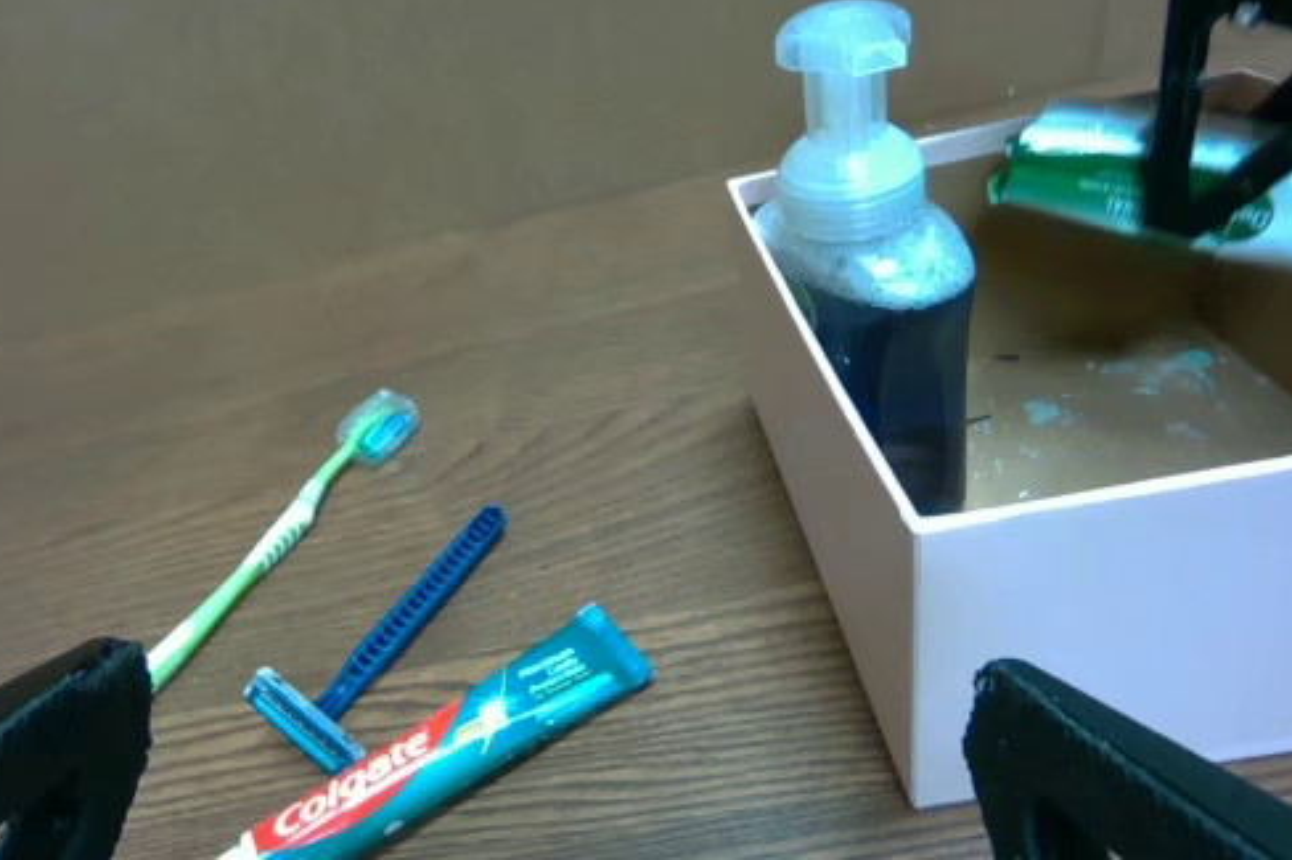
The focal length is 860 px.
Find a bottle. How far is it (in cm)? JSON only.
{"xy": [875, 260], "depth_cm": 24.6}
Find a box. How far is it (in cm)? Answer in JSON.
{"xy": [1163, 557], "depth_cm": 17.4}
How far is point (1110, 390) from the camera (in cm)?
32.9
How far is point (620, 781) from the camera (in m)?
0.245
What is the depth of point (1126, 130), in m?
0.259
